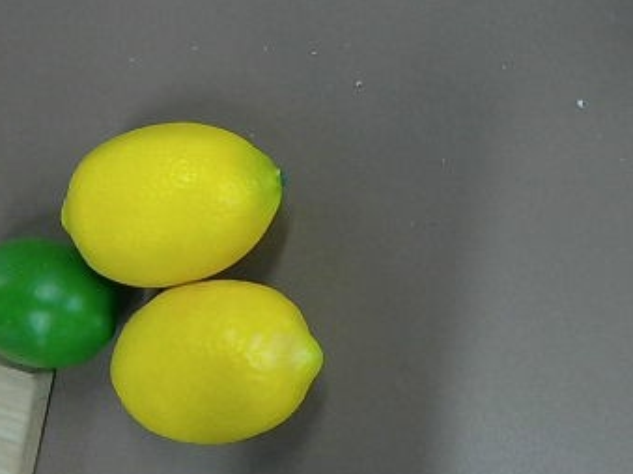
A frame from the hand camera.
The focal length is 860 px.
[request] From the camera, how far is the point at (155, 183)? Reply in plain English.
[reply] About 34.7cm.
[request] Compute the depth of the point at (8, 286) in camera coordinates. Reply in plain English.
[reply] Roughly 37.6cm from the viewpoint.
[request] Less than 70cm between the lens and the point at (385, 105)?
[reply] Yes.
[request] Which one is more distant from the lens: the point at (594, 118) or the point at (27, 181)? Reply in plain English.
[reply] It would be the point at (27, 181).
